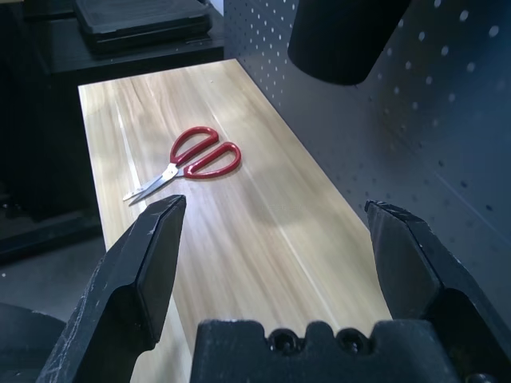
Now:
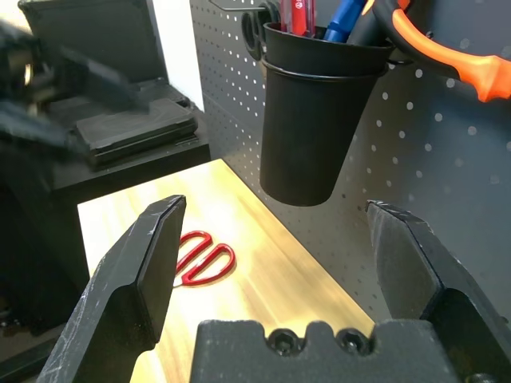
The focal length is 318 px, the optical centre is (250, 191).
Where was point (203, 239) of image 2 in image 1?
[208, 136]
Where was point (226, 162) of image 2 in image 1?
[241, 63]
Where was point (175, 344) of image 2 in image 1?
hidden
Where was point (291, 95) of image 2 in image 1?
out of view
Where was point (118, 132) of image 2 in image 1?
[124, 19]
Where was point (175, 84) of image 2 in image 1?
out of view
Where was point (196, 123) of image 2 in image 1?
[210, 22]
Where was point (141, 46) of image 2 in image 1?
out of view
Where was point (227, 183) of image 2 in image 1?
[240, 85]
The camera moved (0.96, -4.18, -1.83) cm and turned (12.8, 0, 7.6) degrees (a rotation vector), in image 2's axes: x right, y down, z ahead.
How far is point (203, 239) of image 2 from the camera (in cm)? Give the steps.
Match in image 1: (208, 136)
Lens distortion: small
With the camera's turn undone = (208, 136) rotated by (-12.8, 0, -7.6) degrees = (206, 213)
Parallax in y = 213 - 239 = -26 px
Pixels from centre = 213 - 191 = 22 px
Depth = (focal length * move down - pixels from centre * move ahead) / parallax = (318 * (-4.18) - 22 * (-1.83)) / (-26) = (-1329.24 - (-40.26)) / (-26) = -1288.98 / (-26) = 49.6 cm
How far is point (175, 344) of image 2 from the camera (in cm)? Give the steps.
Match in image 1: hidden, so can't triangulate
Depth ~ 36.6 cm
